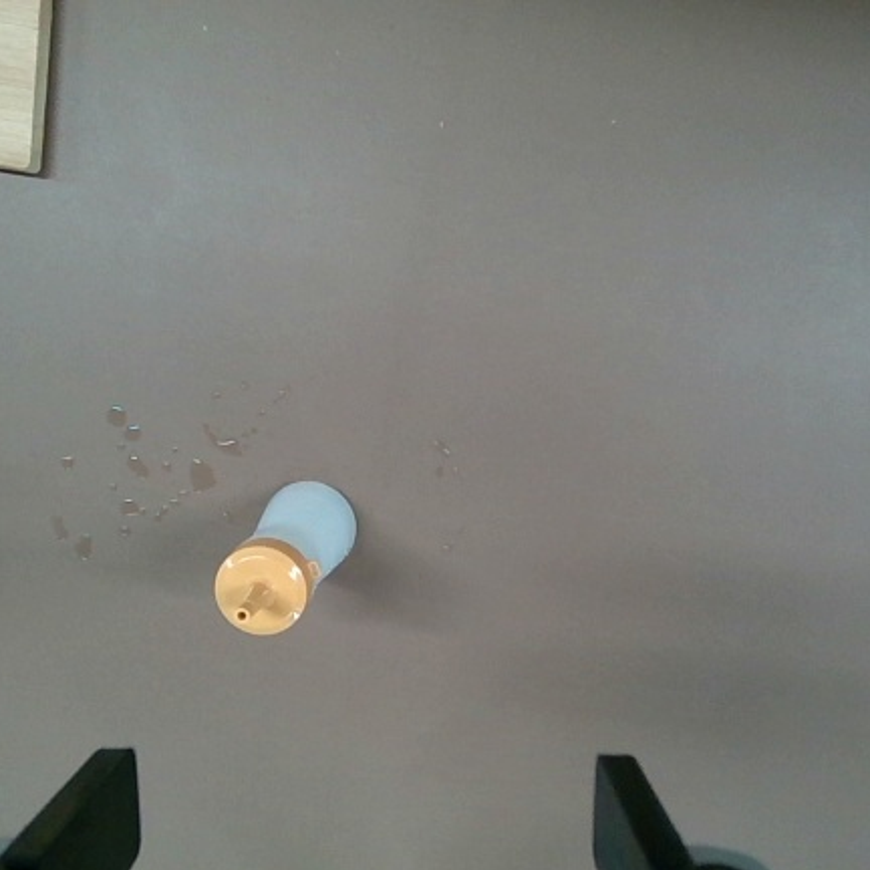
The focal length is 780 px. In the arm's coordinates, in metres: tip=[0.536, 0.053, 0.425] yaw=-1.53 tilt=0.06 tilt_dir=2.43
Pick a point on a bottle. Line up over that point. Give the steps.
Bottle: pixel (305, 534)
Spot straight below the gripper: (427, 474)
Gap right in the image ≈ -0.075 m
Gap up in the image ≈ -0.022 m
Image right, in the arm's axes = (cos(yaw), sin(yaw)) = (cos(-1.53), sin(-1.53)) = (0.041, -0.999)
Image up, in the arm's axes = (-sin(yaw), cos(yaw)) = (0.999, 0.041)
Move = gap right * image right + gap up * image up = -0.075 * (0.041, -0.999) + (-0.022) * (0.999, 0.041) = (-0.025, 0.074) m
New position = tip + move = (0.536, 0.053) + (-0.025, 0.074) = (0.511, 0.127) m
Distance to move = sqrt((-0.025)^2 + 0.074^2) = 0.078 m
Lined up already (within 0.02 m)? 0.078 >= 0.02, so no
